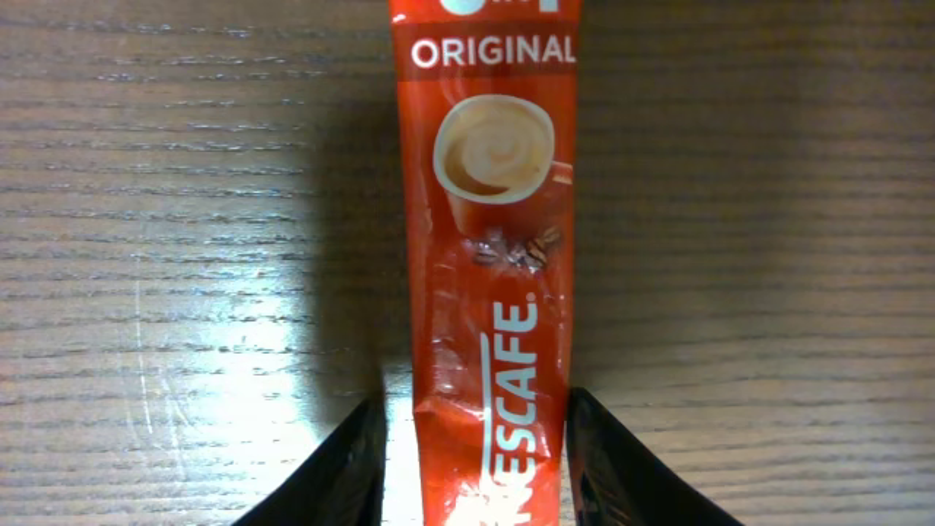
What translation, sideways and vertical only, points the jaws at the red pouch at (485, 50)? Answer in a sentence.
Correction is 0.3 centimetres right and 7.0 centimetres up.
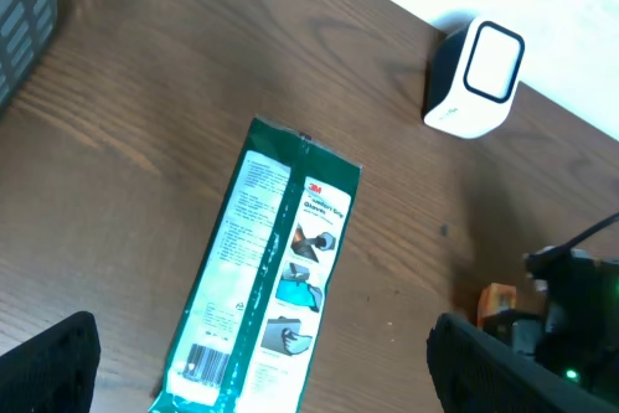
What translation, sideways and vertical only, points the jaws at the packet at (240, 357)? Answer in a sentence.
Correction is 1.9 centimetres left and 22.7 centimetres down.
